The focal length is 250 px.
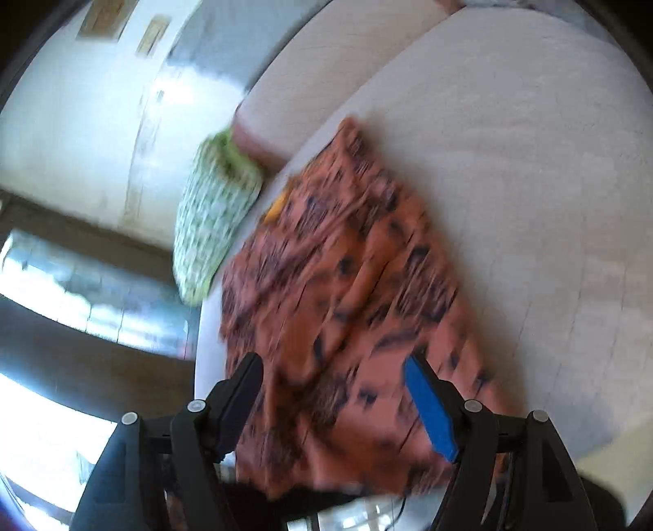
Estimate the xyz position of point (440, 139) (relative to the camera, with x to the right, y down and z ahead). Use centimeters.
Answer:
(12.9, -17.4, 23.9)

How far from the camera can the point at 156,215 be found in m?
1.112

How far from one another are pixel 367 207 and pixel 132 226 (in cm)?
143.7

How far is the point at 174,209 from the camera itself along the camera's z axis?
110.4 cm

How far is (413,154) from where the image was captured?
269 mm

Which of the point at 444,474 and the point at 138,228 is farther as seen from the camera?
the point at 138,228

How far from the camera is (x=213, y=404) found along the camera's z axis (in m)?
0.075

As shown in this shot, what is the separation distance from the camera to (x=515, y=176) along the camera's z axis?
162mm

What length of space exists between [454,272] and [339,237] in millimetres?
138

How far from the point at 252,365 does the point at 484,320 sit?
0.531ft

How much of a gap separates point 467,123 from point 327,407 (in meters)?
0.349

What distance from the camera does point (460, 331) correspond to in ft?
0.528

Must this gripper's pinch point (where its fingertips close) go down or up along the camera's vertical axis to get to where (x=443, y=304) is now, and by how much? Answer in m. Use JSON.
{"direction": "up", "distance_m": 0.023}

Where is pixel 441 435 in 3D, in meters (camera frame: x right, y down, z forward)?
(0.037, 0.050, 0.069)

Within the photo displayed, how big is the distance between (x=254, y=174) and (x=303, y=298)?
1.634 ft

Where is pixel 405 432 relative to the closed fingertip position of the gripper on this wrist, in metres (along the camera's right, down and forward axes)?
(0.057, 0.079, 0.041)

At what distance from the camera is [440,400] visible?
0.078m

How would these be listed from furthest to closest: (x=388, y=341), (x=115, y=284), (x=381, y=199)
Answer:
(x=115, y=284) → (x=381, y=199) → (x=388, y=341)

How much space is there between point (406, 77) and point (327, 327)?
1.487 ft

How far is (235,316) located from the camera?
0.489 meters

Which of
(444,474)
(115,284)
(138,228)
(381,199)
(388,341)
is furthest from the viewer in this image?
(138,228)

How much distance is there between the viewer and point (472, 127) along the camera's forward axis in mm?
206

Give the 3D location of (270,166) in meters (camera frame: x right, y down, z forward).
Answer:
(-0.180, -0.358, 0.668)

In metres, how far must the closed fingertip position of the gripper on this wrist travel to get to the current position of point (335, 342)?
0.114

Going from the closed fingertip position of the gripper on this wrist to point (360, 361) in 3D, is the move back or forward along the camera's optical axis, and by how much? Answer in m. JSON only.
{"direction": "forward", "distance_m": 0.096}

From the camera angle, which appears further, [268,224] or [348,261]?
[268,224]
